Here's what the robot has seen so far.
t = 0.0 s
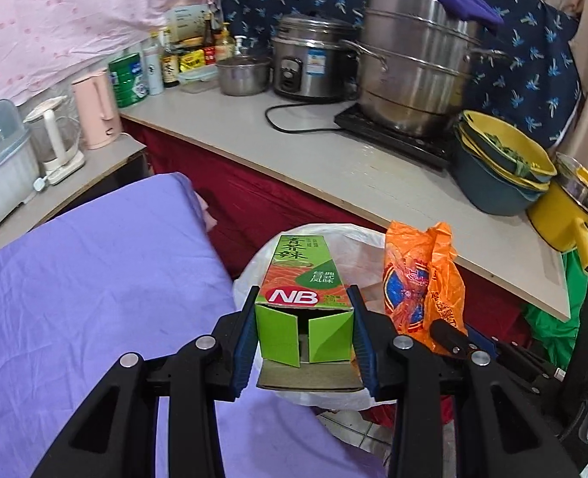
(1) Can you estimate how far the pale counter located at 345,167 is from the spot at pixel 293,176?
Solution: 10.5 cm
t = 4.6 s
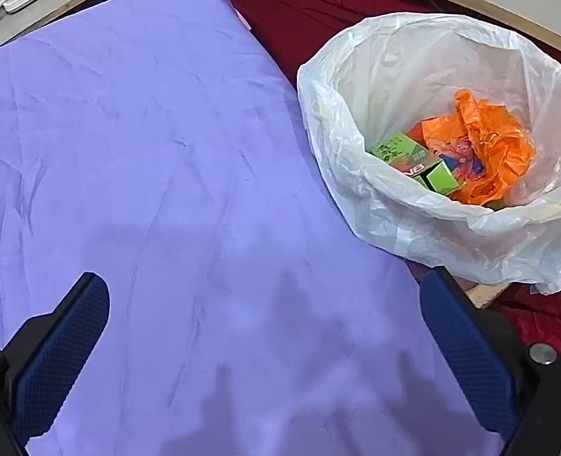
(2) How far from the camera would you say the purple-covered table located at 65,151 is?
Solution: 32.1 cm
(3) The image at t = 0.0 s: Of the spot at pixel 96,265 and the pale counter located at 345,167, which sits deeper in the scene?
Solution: the pale counter located at 345,167
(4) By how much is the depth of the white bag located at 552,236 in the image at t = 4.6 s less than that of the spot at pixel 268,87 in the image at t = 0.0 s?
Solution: 54.1 cm
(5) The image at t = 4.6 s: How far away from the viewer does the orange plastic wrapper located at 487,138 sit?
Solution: 28.6 cm
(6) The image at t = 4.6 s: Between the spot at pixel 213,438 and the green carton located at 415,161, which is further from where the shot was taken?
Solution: the green carton located at 415,161
